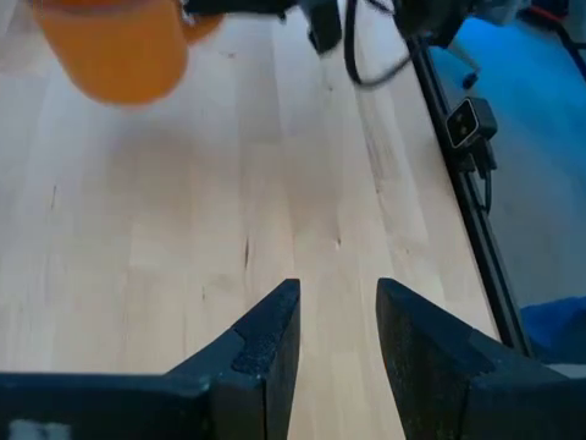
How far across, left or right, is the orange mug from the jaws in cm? Left: 13.1 cm
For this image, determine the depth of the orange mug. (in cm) 26.0 cm
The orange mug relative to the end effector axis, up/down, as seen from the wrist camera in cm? Up: 8.1 cm
